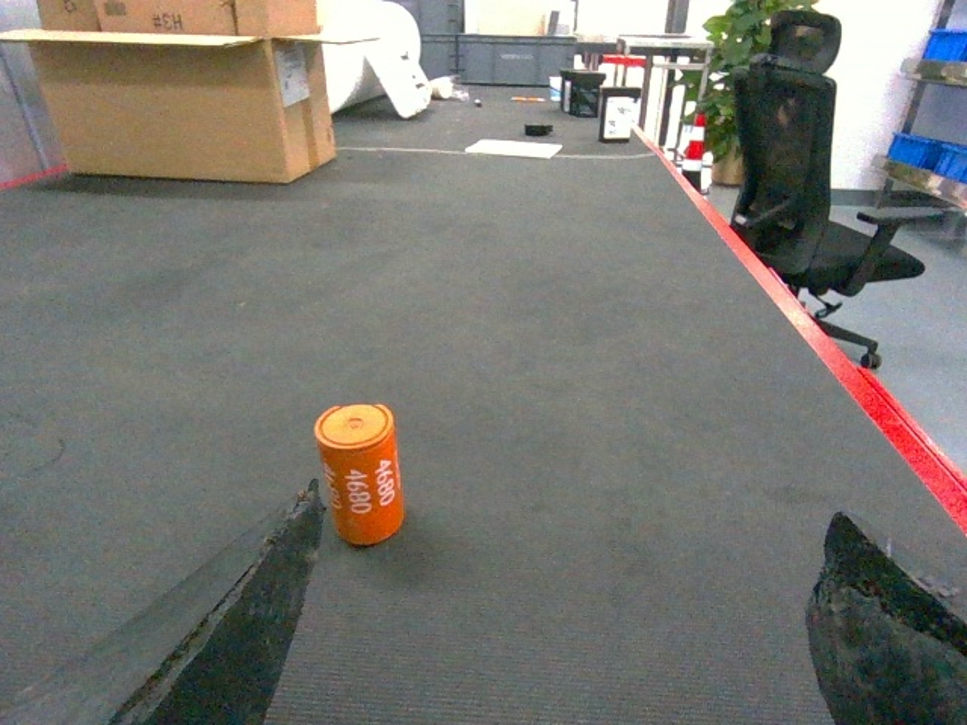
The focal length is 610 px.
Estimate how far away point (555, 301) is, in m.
0.72
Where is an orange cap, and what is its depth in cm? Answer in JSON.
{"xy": [360, 473], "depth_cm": 34.9}
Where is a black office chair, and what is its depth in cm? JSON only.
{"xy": [801, 182], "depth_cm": 180.7}
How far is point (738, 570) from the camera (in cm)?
37.3
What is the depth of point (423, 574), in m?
0.36
